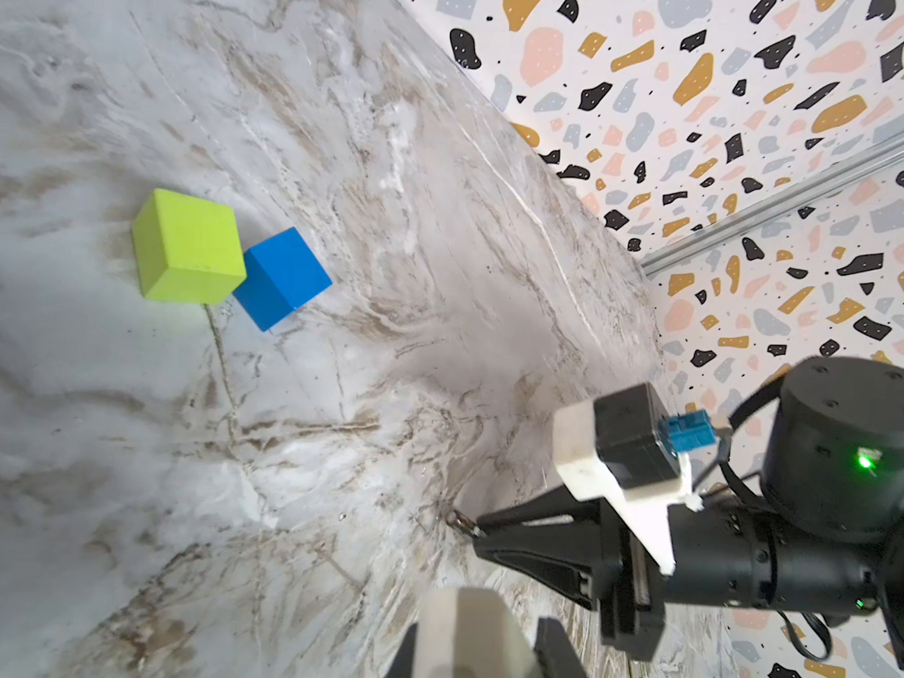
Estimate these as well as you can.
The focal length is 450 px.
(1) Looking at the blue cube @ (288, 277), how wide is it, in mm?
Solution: 40 millimetres
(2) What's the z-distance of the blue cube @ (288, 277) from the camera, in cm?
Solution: 20.7 centimetres
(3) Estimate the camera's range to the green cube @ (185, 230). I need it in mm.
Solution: 176 millimetres
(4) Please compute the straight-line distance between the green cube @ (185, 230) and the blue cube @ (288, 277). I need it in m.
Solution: 0.042 metres
